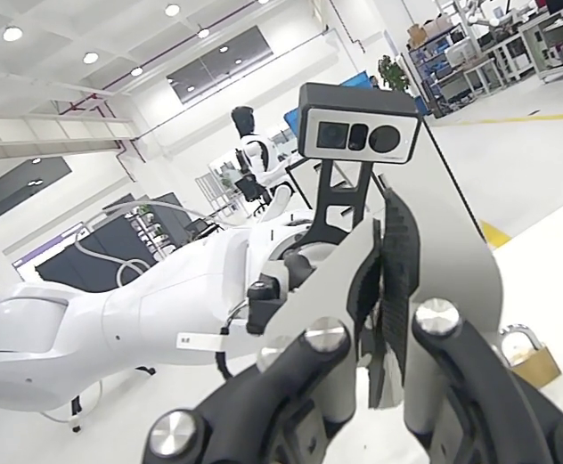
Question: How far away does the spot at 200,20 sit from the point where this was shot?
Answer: 653.6 centimeters or so.

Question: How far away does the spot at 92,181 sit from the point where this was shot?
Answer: 656.1 centimeters or so.

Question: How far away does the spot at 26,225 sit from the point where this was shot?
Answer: 634.3 centimeters or so.

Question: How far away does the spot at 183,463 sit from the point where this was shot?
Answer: 7.0 centimeters or so.

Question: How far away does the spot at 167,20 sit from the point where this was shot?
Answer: 631.4 centimeters or so.

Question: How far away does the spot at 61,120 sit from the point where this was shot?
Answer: 662.2 centimeters or so.

